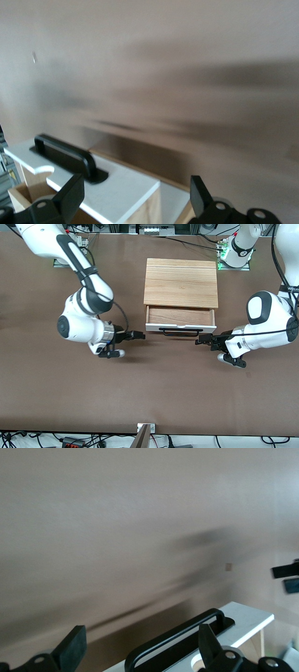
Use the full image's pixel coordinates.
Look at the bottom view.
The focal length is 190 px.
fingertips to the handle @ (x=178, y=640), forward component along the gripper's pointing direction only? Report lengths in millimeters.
129 mm or so.
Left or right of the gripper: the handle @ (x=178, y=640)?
I'm going with right.
